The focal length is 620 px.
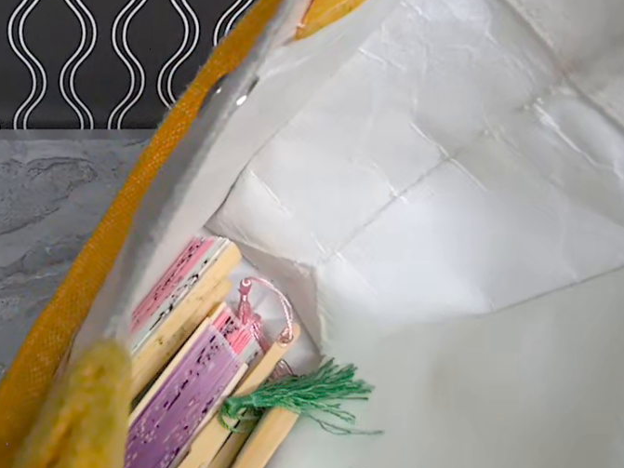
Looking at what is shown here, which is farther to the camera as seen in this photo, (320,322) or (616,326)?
(320,322)

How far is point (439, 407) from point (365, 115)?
127mm

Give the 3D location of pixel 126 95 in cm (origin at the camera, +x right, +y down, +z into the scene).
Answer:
(-14.8, -10.7, 49.1)

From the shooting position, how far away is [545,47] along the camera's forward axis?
251 millimetres

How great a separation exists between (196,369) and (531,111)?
15.9 cm

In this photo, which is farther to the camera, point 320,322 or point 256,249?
point 320,322

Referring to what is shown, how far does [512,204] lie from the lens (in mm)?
292

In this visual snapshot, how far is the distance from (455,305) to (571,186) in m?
0.073

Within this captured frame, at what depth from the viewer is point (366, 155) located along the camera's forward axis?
284mm

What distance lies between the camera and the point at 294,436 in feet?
0.994

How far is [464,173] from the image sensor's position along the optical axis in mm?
287

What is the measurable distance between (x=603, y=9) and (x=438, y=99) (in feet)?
0.174

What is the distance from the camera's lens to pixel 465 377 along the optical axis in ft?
1.035

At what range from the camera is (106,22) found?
449mm

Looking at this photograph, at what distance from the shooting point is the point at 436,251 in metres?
0.314

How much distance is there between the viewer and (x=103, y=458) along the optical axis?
72 millimetres

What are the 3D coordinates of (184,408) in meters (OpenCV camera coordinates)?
(-0.055, 0.072, 0.271)

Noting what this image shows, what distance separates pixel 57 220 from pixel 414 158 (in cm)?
23.7

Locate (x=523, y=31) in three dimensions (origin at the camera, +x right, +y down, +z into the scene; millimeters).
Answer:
(66, -65, 247)

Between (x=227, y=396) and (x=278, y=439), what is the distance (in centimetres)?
3.0
